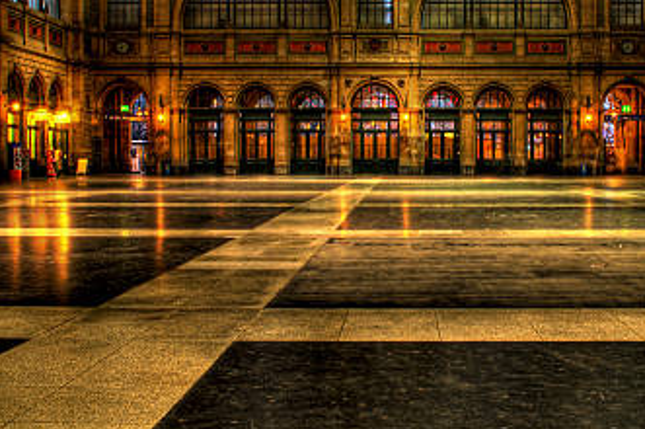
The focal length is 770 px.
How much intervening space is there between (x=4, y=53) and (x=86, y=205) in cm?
2037

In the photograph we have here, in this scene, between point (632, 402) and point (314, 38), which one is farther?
point (314, 38)

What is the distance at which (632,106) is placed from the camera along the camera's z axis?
148ft

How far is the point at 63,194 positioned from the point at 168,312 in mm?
20013

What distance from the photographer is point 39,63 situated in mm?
41001

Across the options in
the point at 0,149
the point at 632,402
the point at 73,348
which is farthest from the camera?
the point at 0,149

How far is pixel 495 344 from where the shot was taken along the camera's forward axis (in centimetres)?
526

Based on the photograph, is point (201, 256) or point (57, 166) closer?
point (201, 256)

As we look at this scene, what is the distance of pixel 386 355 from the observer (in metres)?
5.01

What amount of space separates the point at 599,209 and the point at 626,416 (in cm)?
1423

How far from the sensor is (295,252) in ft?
33.1

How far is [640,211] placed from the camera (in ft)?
53.6

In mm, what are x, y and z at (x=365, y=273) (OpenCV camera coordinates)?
(465, 624, 8275)

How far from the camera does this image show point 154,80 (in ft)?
152

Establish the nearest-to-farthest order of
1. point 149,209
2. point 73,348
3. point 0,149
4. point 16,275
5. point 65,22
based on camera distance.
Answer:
point 73,348
point 16,275
point 149,209
point 0,149
point 65,22

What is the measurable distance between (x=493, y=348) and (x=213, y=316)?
2.27 meters

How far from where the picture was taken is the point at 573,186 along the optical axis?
29941 millimetres

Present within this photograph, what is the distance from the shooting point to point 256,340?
5476 mm

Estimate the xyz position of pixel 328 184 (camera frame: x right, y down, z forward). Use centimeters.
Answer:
(28, -126, 3208)

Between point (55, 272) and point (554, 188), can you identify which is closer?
point (55, 272)

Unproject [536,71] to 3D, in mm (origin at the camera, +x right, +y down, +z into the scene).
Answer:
(12558, -8388, 43968)

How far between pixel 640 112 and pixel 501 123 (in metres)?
8.38

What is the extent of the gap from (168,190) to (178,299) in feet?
69.6
